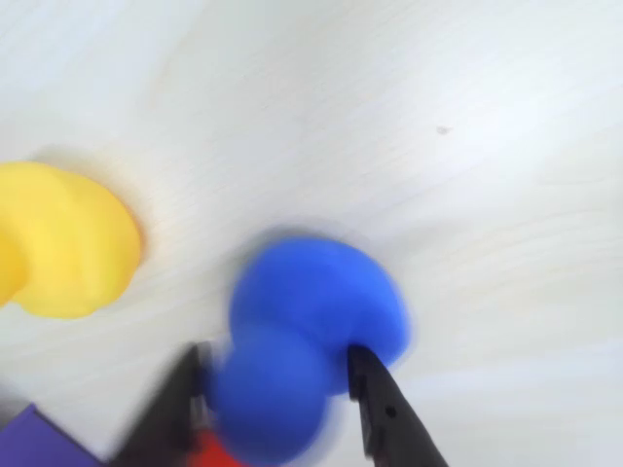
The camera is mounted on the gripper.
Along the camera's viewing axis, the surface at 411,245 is 3.0 inches out.
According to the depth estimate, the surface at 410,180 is 2.8 inches from the camera.
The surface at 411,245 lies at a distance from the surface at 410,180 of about 0.6 inches.
